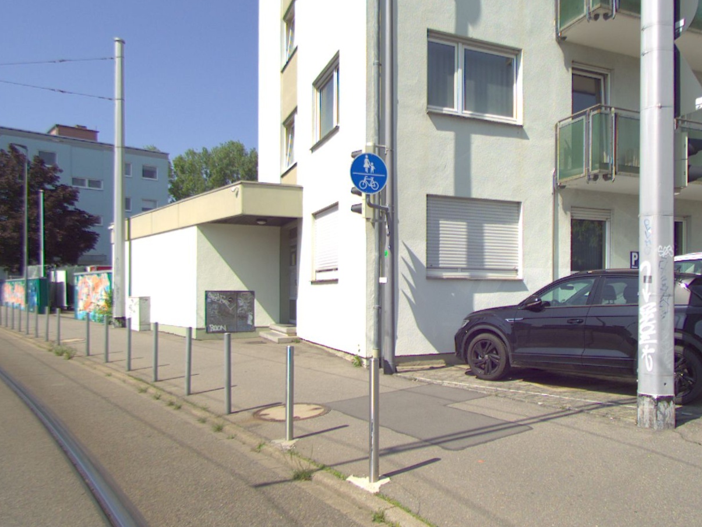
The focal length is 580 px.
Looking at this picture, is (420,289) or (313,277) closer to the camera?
(420,289)

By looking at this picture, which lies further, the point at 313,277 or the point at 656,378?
the point at 313,277

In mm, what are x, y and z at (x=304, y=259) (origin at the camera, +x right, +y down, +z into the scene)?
(-1030, -75, 13270)

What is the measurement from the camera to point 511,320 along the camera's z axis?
792 centimetres

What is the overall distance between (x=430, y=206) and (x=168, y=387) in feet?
16.6

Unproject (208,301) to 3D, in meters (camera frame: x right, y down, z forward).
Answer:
(-3.63, 0.95, 15.27)

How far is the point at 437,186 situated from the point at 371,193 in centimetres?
185

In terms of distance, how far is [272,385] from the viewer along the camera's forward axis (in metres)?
8.34

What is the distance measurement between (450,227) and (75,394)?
6352 millimetres

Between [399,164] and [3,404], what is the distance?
652 cm

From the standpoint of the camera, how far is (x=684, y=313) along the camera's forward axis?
20.7 ft

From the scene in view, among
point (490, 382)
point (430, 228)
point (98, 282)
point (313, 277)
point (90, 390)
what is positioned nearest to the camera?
point (490, 382)

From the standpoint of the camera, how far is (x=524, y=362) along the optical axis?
7.81 meters

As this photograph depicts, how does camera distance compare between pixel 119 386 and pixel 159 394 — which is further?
pixel 119 386

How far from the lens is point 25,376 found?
33.7 ft

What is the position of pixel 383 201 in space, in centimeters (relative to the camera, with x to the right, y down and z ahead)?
(54, -95, 936)

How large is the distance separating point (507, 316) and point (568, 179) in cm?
383

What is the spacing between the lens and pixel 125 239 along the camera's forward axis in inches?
792

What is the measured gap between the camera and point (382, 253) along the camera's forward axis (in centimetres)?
957

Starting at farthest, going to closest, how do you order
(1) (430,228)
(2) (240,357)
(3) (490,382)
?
1. (2) (240,357)
2. (1) (430,228)
3. (3) (490,382)

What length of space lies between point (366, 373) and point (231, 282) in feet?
24.3

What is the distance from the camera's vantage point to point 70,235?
45.7 meters

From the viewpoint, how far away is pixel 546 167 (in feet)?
35.3
